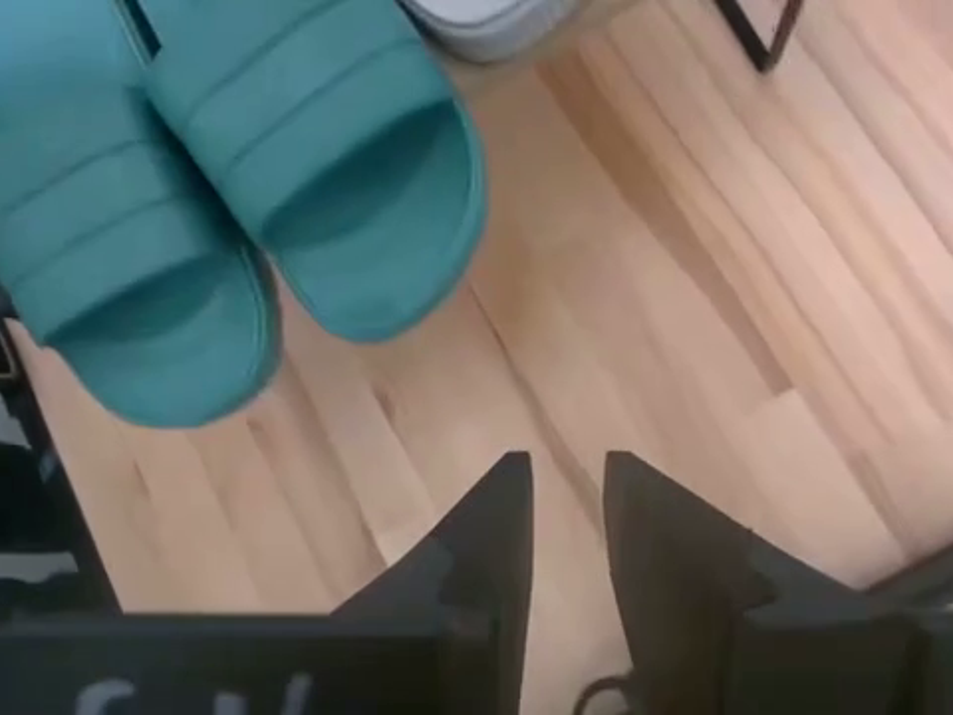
Q1. How should the jaws travel relative to themselves to get to the teal slide located at (108, 235)? Reply in plain English.
A1. 16.9 centimetres left, 1.4 centimetres up and 15.3 centimetres forward to reach the teal slide located at (108, 235).

